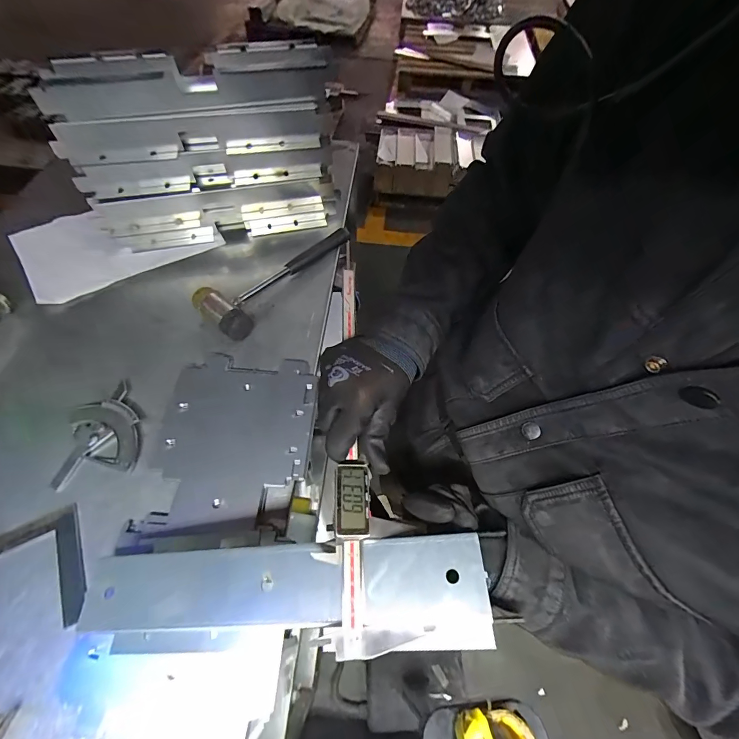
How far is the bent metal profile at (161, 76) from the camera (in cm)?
48.8
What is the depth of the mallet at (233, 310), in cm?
59.3
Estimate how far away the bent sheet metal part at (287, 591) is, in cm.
29.2
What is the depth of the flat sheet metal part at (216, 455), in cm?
45.4
